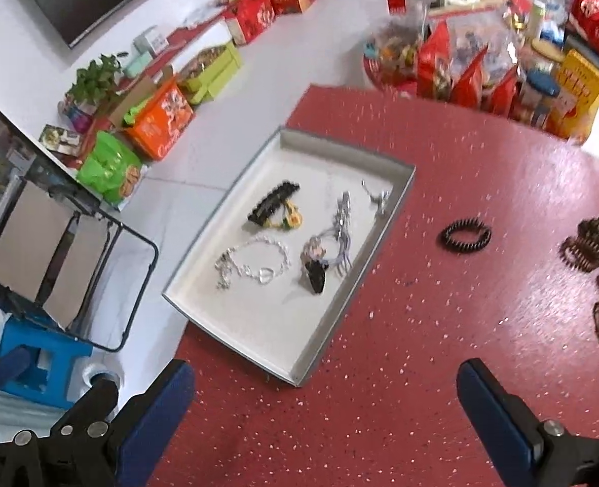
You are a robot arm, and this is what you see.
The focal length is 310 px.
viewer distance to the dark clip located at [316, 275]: 34 centimetres
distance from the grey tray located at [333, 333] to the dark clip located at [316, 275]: 7 centimetres
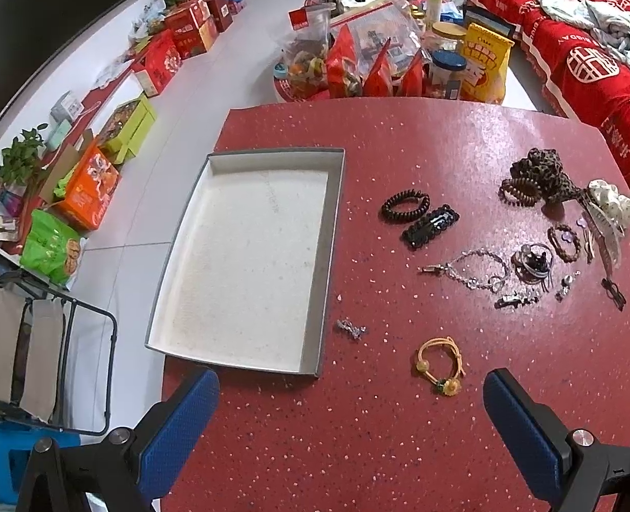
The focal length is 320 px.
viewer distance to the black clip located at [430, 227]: 36 centimetres
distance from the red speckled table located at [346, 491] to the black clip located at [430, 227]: 32 centimetres
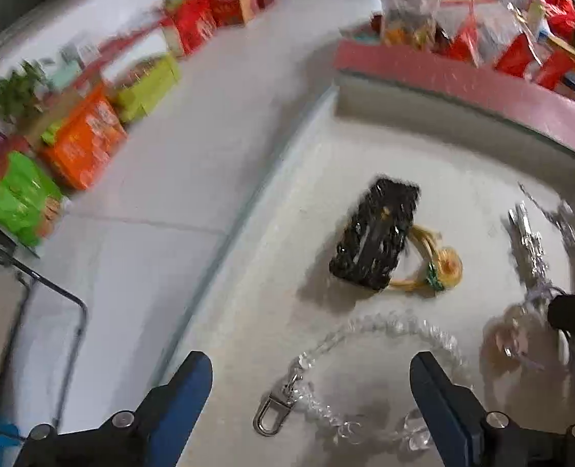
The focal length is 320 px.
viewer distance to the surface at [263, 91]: 127 centimetres
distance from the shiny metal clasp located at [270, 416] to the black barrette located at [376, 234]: 10 centimetres
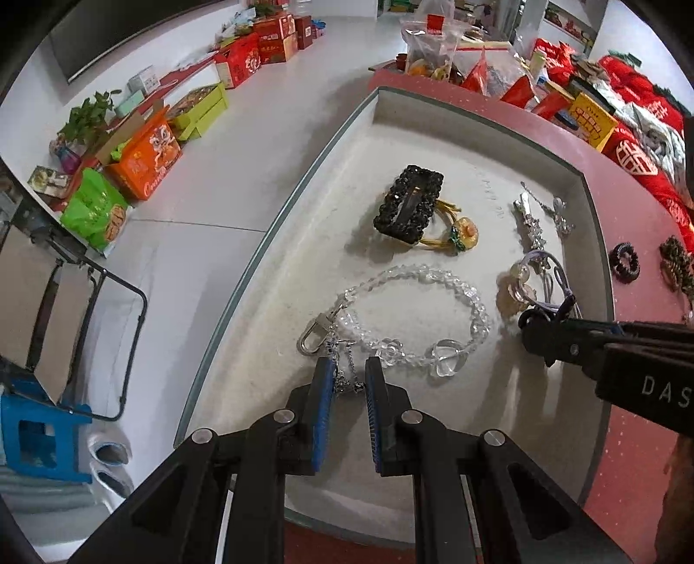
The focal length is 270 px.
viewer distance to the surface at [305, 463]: 6 centimetres
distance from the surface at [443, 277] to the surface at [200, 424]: 15 centimetres
